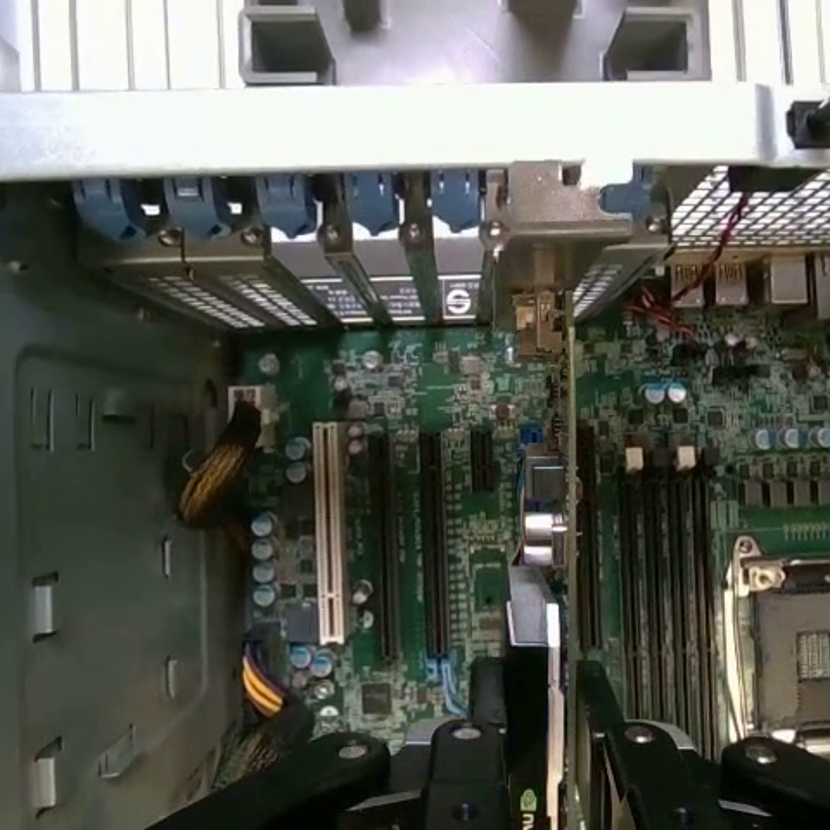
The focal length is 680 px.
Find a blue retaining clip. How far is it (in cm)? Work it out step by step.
Location: (284, 199)
Edges: (261, 209), (315, 200)
Size in pixels = √((315 - 261)² + (209 - 200)²) = 55 px
True size ≈ 1.3 cm
Distance = focal length · true size / size in pixels = 680 · 1.3 / 55 = 16.1 cm
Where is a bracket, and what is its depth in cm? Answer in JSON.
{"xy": [542, 208], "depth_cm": 13.1}
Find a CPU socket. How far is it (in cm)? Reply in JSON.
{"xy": [815, 640], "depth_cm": 28.2}
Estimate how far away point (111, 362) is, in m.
0.186
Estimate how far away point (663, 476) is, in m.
0.275
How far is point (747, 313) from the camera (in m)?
0.285
